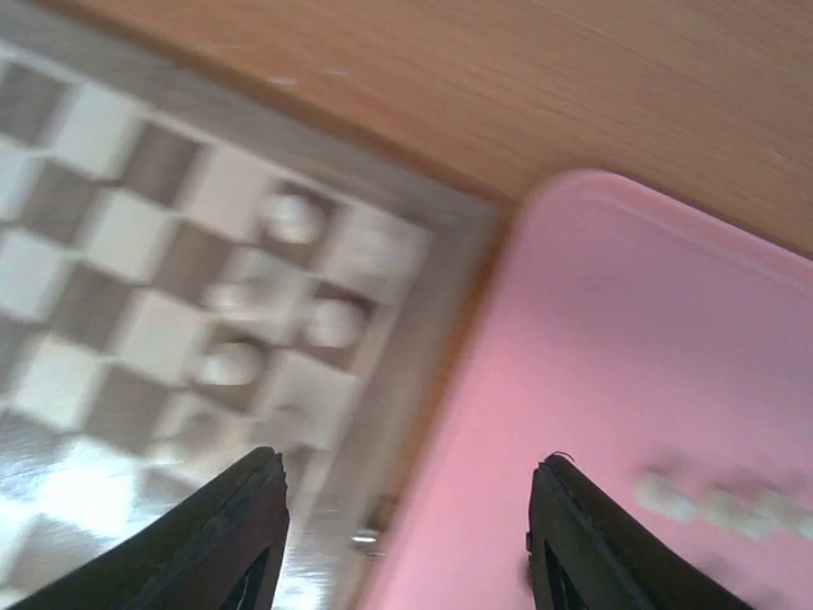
gripper advance to level with the smooth pink tray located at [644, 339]:
12.5 cm
hand lateral shift for the smooth pink tray:
right by 10.4 cm
